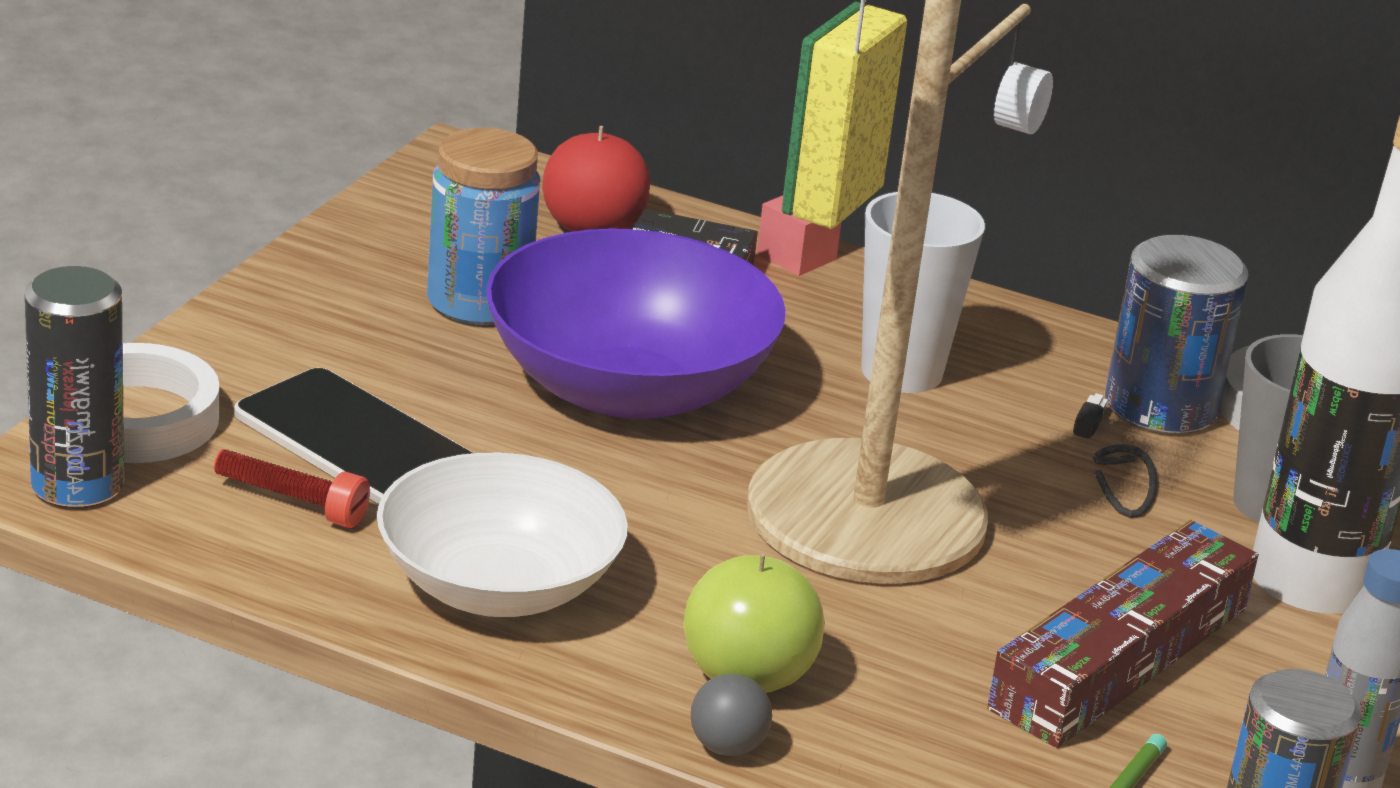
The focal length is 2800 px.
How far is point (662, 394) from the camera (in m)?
1.693
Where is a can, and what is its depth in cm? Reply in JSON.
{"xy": [75, 386], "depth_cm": 156.2}
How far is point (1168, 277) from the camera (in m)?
1.745
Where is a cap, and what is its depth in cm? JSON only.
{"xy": [1023, 98], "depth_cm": 164.4}
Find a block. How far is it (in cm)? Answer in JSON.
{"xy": [795, 240], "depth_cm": 192.6}
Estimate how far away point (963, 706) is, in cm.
152.6
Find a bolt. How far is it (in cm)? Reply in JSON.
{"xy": [333, 495], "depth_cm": 160.1}
